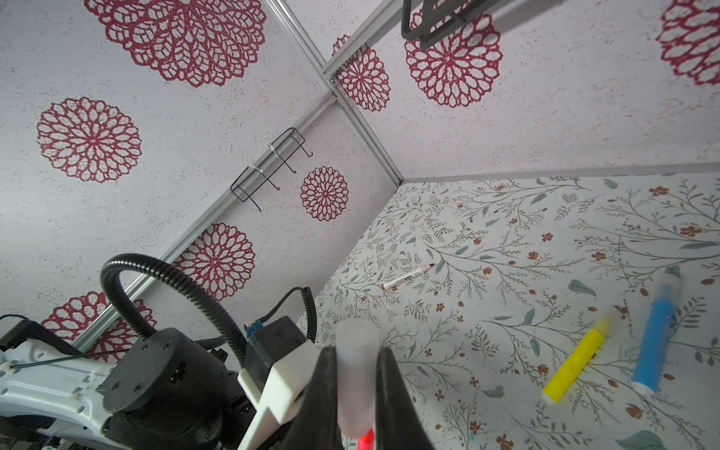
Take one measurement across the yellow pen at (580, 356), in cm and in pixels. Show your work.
True span ≈ 12.0 cm
Endpoints: (546, 402), (610, 318)
Span in the image = √((610 − 546)² + (402 − 318)²) = 106 px
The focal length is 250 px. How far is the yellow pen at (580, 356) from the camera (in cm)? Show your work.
Depth = focal length × true span / span in the image = 250 × 12.0 / 106 = 28.3 cm
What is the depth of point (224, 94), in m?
0.672
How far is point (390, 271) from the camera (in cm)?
62.3
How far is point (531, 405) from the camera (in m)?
0.300
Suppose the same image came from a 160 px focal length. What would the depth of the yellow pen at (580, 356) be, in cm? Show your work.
Depth = focal length × true span / span in the image = 160 × 12.0 / 106 = 18.1 cm
